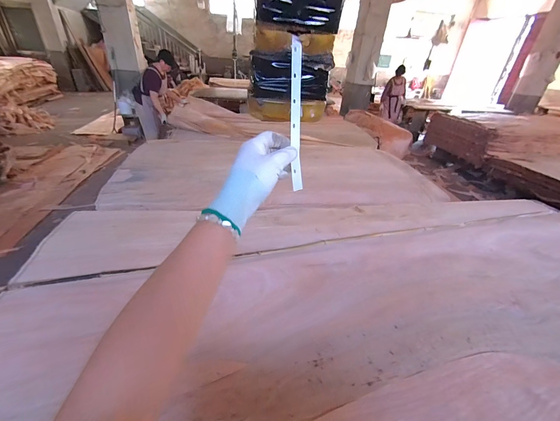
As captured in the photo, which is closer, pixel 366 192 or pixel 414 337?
pixel 414 337

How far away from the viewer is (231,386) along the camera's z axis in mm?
617

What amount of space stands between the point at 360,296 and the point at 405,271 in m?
0.238

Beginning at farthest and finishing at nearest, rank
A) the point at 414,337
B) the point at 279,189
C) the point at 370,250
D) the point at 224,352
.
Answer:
the point at 279,189, the point at 370,250, the point at 414,337, the point at 224,352

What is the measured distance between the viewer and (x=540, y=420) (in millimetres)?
593

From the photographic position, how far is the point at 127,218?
1.191 metres

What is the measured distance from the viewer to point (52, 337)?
68.4cm

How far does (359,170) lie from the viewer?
2435 millimetres

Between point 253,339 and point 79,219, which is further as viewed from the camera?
point 79,219

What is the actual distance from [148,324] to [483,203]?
1.778 m

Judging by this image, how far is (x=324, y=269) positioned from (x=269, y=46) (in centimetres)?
76.0

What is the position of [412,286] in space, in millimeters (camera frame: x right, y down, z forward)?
(461, 265, 914)

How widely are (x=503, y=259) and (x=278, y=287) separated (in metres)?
0.945

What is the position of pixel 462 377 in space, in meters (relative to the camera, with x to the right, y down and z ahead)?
(0.466, 0.426, 0.669)

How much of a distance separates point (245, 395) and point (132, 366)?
1.654 ft

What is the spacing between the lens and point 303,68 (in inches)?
14.54

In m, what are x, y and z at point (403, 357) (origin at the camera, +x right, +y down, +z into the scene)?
(0.331, 0.393, 0.703)

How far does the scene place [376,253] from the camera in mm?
1043

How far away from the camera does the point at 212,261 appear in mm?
275

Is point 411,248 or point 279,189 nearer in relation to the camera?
point 411,248

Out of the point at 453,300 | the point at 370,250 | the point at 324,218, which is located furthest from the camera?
the point at 324,218

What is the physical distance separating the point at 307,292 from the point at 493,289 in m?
0.669

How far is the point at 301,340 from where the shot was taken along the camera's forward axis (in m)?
0.721
